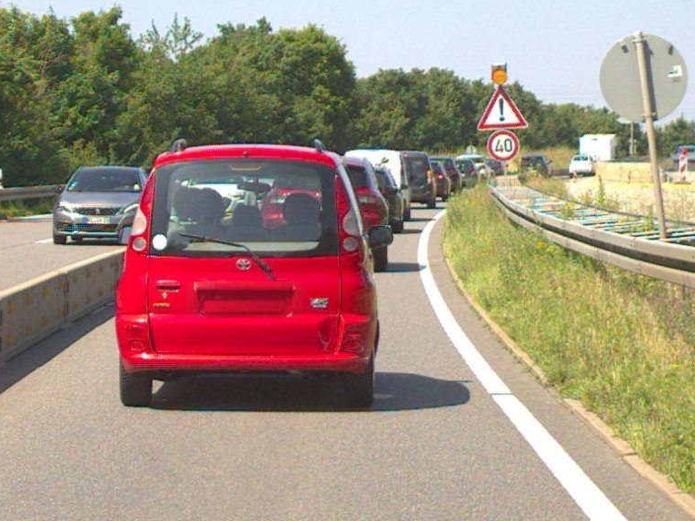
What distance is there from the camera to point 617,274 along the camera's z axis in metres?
28.5

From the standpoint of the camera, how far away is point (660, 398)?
17955 millimetres

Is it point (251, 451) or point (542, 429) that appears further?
point (542, 429)

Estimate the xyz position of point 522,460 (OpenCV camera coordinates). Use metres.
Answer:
(0.91, 1.03, 16.21)

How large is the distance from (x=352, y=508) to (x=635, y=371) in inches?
215

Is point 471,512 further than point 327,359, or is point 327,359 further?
point 327,359

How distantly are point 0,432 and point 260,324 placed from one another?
1953 millimetres

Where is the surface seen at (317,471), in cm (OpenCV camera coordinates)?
(-15, 105, 1557)

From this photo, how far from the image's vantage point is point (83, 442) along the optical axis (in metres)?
17.1

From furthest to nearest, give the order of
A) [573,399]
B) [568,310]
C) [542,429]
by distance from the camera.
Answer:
[568,310], [573,399], [542,429]

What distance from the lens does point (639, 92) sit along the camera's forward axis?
26.4m

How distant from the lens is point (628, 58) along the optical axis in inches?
1038

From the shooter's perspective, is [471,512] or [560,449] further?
[560,449]

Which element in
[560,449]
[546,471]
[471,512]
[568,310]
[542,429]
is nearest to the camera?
[471,512]

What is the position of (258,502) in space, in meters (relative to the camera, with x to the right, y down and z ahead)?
(-0.41, 1.10, 14.18)

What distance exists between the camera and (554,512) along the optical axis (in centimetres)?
1390

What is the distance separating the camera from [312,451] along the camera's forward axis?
16.7 meters

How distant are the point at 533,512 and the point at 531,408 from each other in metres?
5.65

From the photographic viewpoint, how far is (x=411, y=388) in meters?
21.3

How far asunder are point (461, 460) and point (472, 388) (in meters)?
5.16

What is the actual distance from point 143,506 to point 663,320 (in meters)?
9.48

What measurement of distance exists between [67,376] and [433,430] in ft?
16.2

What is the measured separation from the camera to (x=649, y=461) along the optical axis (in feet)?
52.6
